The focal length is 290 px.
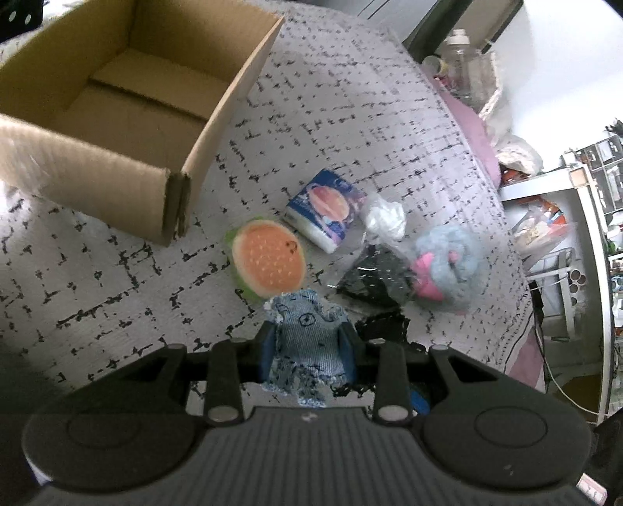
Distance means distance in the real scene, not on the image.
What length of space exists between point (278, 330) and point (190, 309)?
0.280ft

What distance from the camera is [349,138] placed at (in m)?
0.314

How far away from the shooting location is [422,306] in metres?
0.288

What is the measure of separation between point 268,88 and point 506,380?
12.62 inches

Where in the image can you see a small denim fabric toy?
[308,343]

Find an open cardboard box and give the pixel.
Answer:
(234, 97)

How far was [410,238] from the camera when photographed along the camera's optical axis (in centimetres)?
31.1

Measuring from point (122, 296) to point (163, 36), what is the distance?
24.0 centimetres

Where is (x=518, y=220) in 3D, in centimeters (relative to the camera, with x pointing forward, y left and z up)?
(82.0, -73.8, 13.8)

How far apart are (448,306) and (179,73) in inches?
13.57

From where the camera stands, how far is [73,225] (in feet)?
0.498

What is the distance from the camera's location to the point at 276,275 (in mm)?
192

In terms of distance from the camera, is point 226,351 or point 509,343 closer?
point 226,351

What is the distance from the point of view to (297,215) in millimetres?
219

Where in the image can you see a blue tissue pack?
[323, 208]

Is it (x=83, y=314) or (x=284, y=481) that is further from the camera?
(x=83, y=314)

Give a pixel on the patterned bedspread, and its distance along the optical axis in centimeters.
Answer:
(117, 280), 16.2 centimeters

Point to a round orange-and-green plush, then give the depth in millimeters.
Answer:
(269, 259), 193 millimeters

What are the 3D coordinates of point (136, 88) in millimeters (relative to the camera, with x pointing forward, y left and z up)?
(191, 153, 152)

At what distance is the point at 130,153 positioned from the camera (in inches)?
7.08

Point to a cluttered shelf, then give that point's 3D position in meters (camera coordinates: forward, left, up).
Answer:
[553,218], at (0.659, -0.767, 0.130)

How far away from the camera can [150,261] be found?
0.177m

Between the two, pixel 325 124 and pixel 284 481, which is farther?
pixel 325 124
